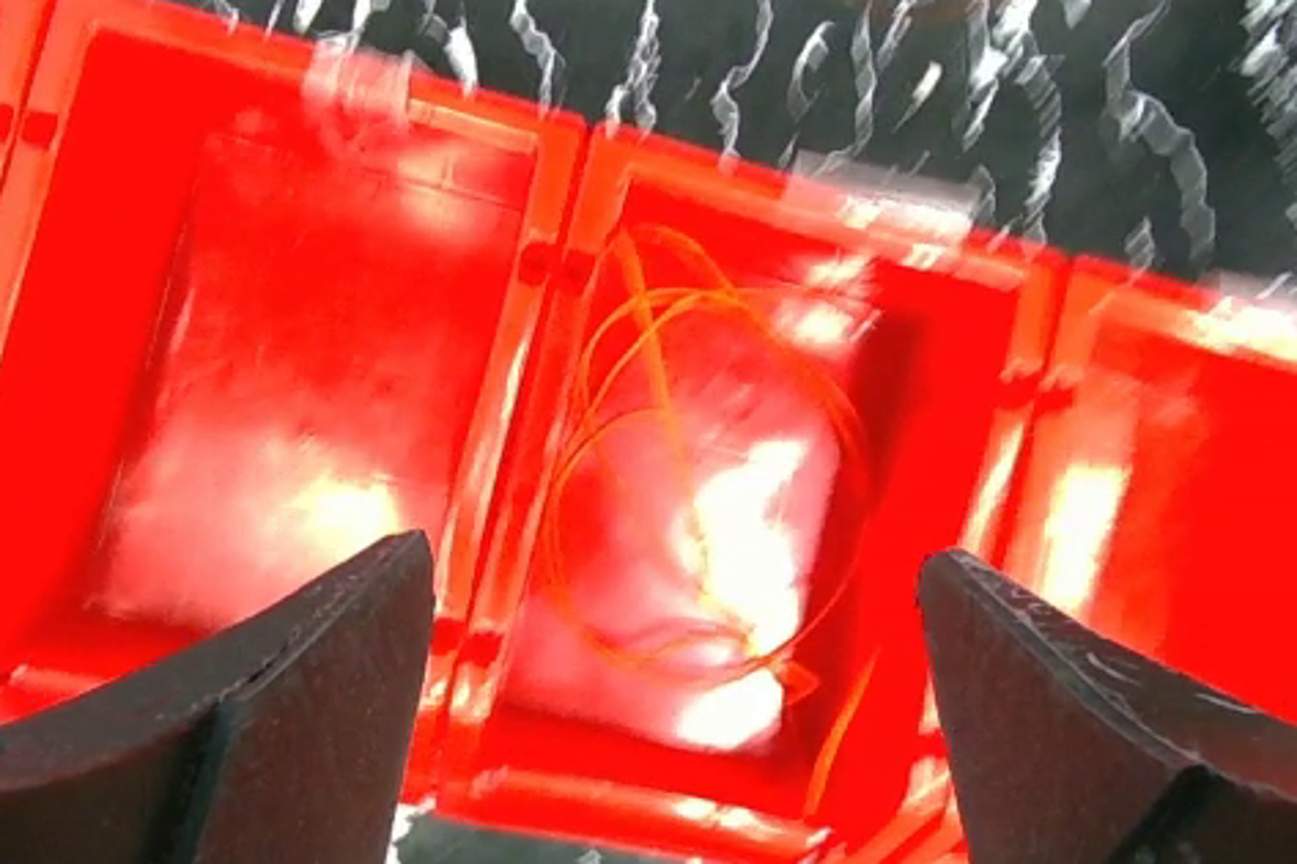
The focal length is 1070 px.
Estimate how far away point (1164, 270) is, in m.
0.350
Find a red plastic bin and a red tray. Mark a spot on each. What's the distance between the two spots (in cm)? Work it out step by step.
Red plastic bin: pixel (744, 462), depth ≈ 32.8 cm
Red tray: pixel (250, 311), depth ≈ 30.9 cm
Offset in the image plane ≈ 15.0 cm
Depth offset = 32.8 − 30.9 = 1.9 cm
Total distance = √(offset in the image plane² + depth offset²) = √(15.0² + 1.9²) = 15.1 cm
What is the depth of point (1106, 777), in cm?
8.9
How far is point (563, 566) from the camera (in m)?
0.319
